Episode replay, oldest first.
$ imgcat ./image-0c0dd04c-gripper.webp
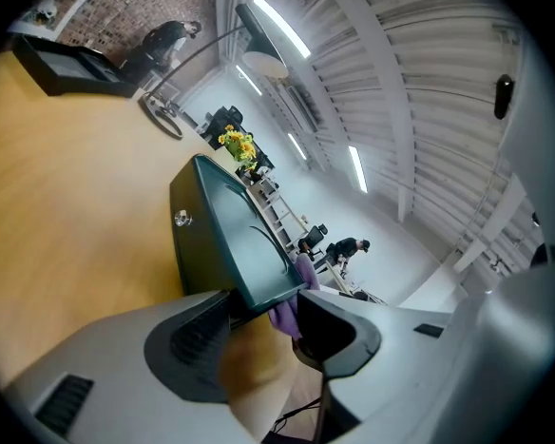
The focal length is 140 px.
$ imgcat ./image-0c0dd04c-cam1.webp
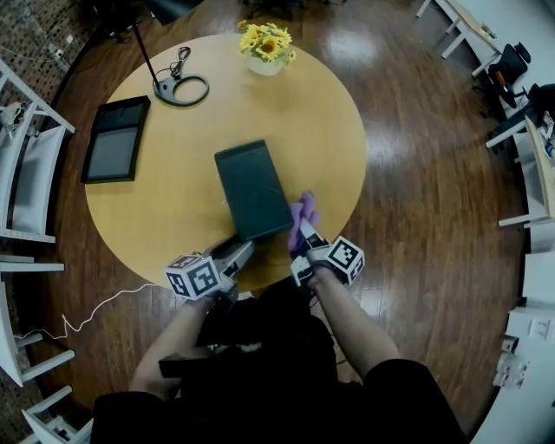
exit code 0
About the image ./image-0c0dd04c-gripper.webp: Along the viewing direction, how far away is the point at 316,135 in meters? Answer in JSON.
{"estimate_m": 4.11}

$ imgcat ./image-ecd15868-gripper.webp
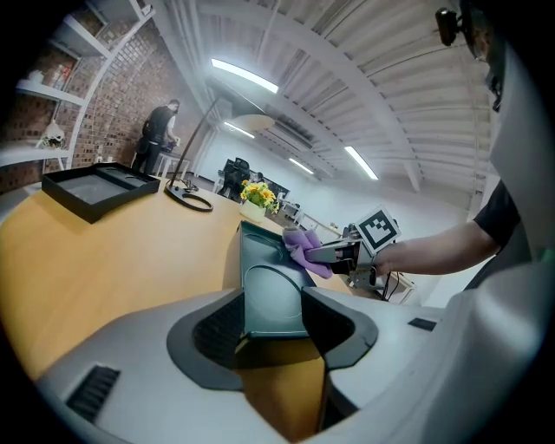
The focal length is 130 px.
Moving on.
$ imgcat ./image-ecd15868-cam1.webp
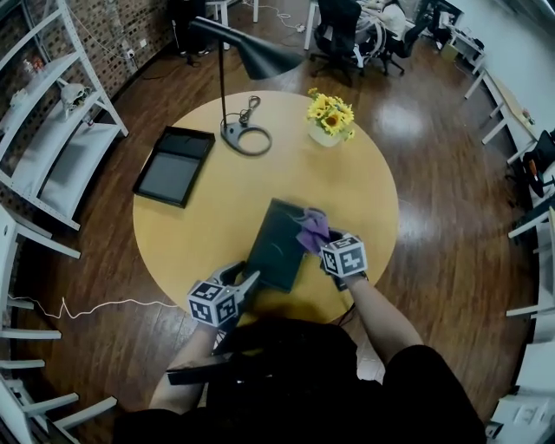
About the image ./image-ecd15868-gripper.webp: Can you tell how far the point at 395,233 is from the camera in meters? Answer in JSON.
{"estimate_m": 0.18}

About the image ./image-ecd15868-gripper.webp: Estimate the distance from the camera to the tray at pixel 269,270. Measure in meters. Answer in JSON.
{"estimate_m": 0.19}

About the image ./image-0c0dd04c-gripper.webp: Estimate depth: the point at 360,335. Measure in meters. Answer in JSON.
{"estimate_m": 0.04}

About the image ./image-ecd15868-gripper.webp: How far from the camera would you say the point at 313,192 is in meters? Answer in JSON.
{"estimate_m": 5.45}

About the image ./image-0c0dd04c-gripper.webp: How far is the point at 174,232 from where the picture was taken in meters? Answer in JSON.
{"estimate_m": 0.16}

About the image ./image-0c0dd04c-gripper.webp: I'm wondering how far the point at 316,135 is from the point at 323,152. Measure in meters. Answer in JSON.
{"estimate_m": 0.69}

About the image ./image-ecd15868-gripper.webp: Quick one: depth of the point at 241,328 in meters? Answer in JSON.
{"estimate_m": 0.10}

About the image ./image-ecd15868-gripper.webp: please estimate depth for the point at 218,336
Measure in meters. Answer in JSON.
{"estimate_m": 0.07}

